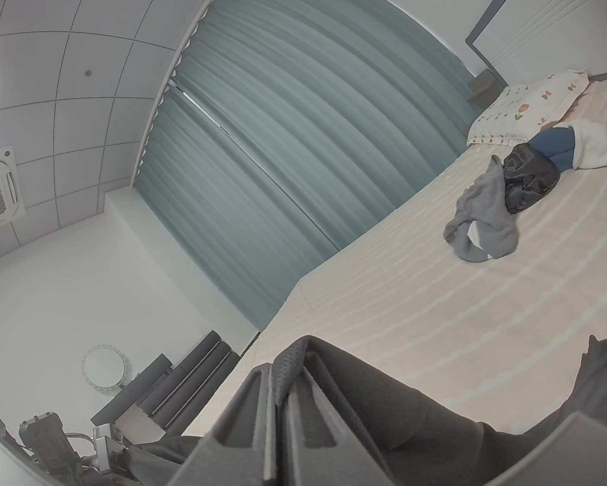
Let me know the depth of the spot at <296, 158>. ~1.7 meters
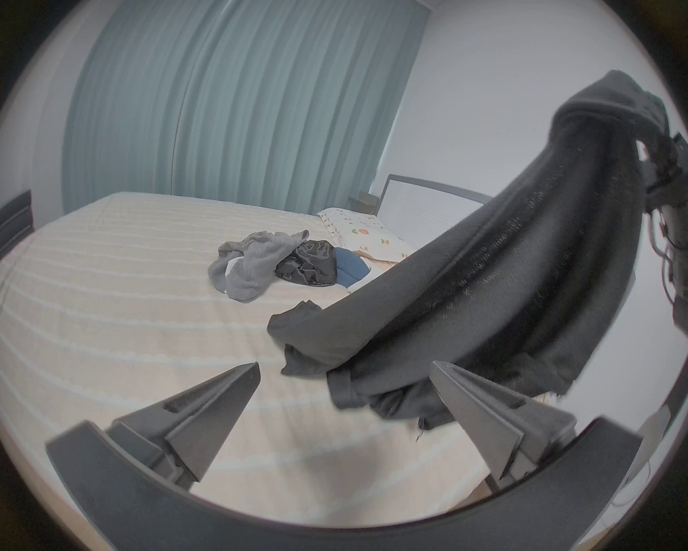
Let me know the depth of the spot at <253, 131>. ~1.1 meters
